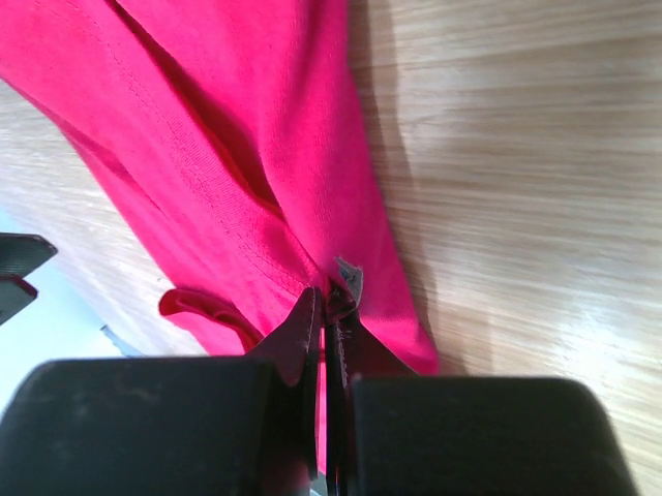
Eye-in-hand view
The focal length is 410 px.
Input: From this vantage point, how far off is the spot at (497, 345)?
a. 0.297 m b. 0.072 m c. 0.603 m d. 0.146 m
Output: d. 0.146 m
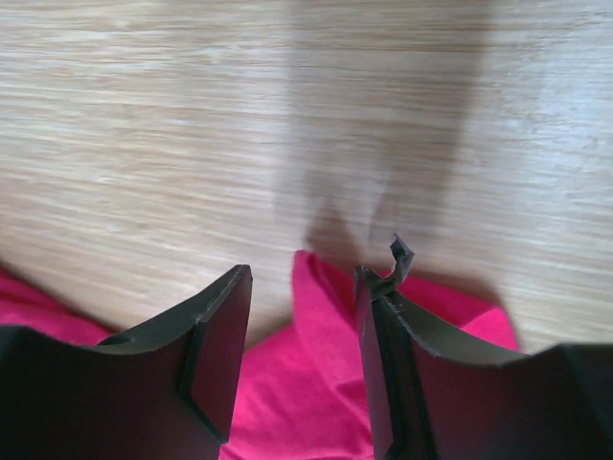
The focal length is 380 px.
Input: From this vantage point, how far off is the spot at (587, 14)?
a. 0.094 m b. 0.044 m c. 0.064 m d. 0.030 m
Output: a. 0.094 m
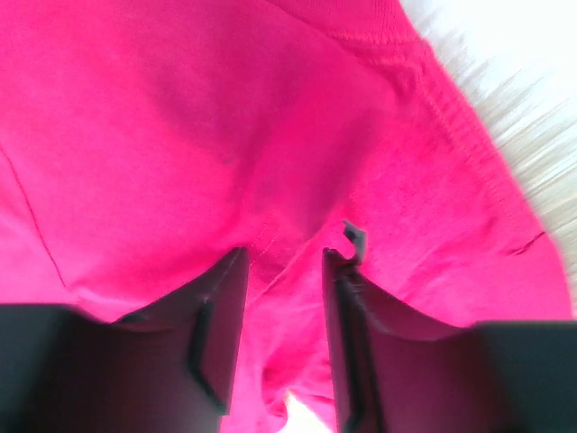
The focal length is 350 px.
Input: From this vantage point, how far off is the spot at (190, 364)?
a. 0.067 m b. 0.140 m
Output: a. 0.067 m
